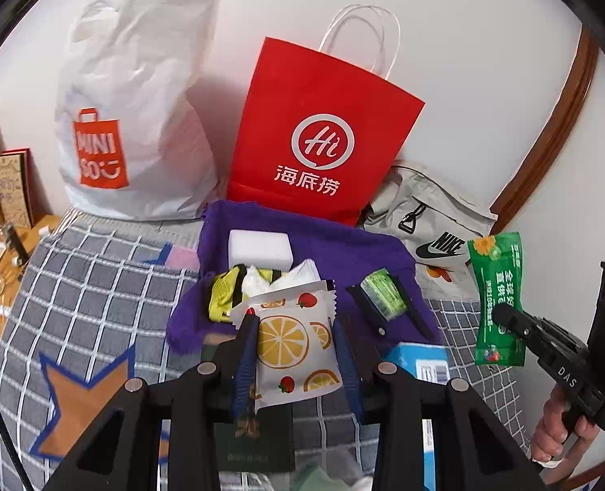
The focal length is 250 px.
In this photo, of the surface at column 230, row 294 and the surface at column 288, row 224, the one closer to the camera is the surface at column 230, row 294.
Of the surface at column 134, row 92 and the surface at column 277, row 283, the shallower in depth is the surface at column 134, row 92.
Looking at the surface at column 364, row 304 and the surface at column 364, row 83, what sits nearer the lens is the surface at column 364, row 83.
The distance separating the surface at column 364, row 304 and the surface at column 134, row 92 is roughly 15.4 inches.
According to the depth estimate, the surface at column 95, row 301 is 8.2 inches from the camera.
